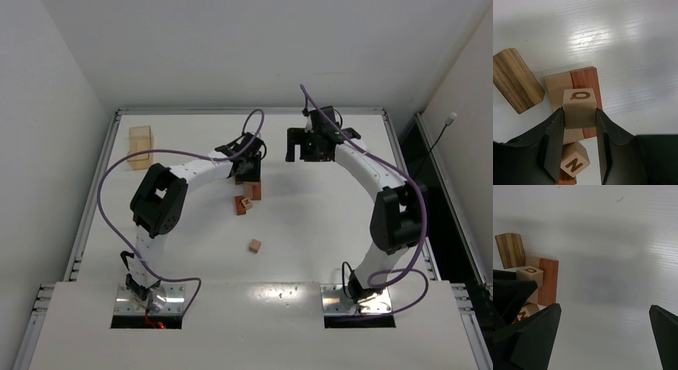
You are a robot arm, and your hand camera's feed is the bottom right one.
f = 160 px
Estimate the camera's range to the striped brown block at [510, 250]. Tell me briefly.
The depth is 27.6 centimeters.
The pale lettered cube at [530, 274]: how far in front of the fingers, along the direction the hand points? Tell me briefly.
The pale lettered cube at [530, 274] is 9.6 centimeters ahead.
Which way is the pale lettered cube at [530, 274], left or right of the gripper jaws? Tell me briefly.
It's left for the pale lettered cube at [530, 274].
Tell me whether the jaws would still fall short of the reddish bar at [549, 282] once pushed 5 centimeters along their axis.
Yes.
If the gripper were to line up with the striped brown block at [510, 250], would it shift left or right? Tell me briefly.
The striped brown block at [510, 250]? left.
distance left right from fingers to the reddish bar at [549, 282]? Tell me briefly.
10.2 centimeters left, more or less.
